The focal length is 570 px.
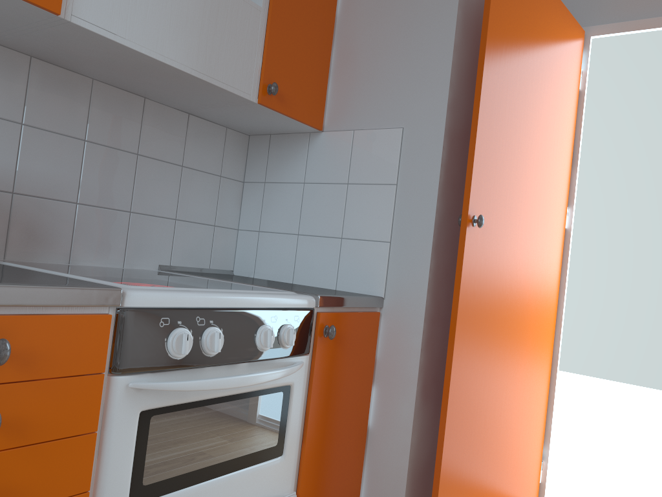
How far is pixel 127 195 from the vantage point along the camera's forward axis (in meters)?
1.81

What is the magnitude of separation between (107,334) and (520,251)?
147 cm

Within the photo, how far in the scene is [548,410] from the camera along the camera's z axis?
2.34 m

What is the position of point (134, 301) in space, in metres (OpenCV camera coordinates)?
(-0.33, 0.11, 1.06)

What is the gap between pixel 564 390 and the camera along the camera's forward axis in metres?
11.8

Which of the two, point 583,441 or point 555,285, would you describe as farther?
point 583,441

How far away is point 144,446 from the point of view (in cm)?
111

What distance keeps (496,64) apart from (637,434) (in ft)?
29.1

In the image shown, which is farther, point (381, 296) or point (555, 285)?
point (555, 285)

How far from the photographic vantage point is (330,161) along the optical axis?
2000 millimetres

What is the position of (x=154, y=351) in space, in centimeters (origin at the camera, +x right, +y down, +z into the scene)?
(-30, 21, 109)

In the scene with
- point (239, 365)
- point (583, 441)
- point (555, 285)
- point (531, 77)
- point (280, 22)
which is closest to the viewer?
point (239, 365)

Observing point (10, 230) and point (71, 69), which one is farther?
point (71, 69)

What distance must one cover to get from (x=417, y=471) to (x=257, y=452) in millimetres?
651

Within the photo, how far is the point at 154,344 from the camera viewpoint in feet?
3.60

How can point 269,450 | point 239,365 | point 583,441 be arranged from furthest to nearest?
point 583,441 > point 269,450 > point 239,365

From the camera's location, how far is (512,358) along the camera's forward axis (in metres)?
2.02

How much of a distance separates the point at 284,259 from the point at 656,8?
5.84 ft

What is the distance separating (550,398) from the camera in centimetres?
234

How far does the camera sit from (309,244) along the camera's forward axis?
2020 millimetres

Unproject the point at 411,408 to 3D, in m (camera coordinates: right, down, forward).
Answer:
(0.30, 0.50, 1.75)

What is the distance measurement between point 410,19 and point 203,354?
1.30m

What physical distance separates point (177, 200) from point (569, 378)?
537 inches
